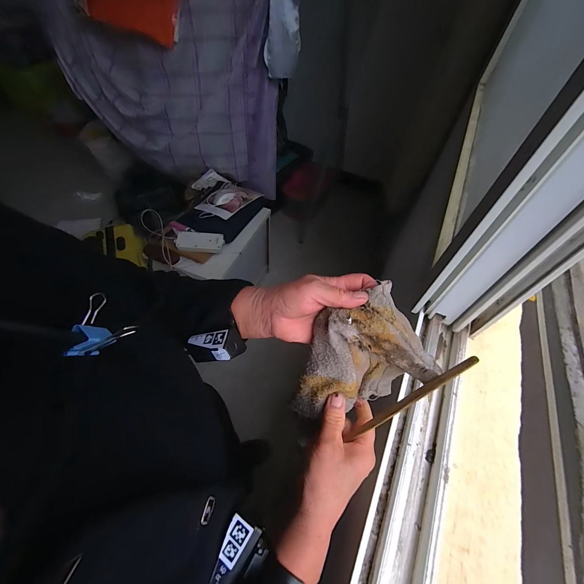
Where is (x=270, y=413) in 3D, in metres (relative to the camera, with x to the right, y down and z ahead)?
(-0.099, 0.563, 1.279)

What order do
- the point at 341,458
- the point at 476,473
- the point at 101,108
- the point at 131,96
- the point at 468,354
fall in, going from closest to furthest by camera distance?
the point at 341,458
the point at 476,473
the point at 468,354
the point at 131,96
the point at 101,108

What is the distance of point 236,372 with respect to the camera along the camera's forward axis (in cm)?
138.3

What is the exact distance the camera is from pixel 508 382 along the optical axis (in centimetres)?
42.7

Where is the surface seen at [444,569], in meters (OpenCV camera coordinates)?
(0.159, 0.291, 0.290)

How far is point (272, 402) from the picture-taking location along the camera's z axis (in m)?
1.302

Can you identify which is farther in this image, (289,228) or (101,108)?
(289,228)

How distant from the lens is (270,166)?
1565 mm

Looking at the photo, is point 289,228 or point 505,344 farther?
point 289,228

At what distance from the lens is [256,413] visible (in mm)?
1281

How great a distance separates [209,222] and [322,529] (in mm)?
1116

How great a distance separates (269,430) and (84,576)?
1.109m

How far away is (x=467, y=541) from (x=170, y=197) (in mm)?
1784

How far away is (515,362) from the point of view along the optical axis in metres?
0.445

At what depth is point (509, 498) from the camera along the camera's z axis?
33.6 cm

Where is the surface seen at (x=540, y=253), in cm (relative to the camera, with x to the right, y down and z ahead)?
(26.2, -4.0, 30.2)

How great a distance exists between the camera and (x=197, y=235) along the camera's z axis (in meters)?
1.108

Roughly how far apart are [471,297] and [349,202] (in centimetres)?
165.1

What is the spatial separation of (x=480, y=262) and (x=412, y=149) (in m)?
1.636

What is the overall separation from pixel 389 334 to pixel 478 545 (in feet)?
0.882

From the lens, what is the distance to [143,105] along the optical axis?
1.276 m

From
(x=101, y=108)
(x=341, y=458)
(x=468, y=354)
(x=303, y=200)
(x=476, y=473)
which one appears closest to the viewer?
(x=341, y=458)

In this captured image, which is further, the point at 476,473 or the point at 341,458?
the point at 476,473
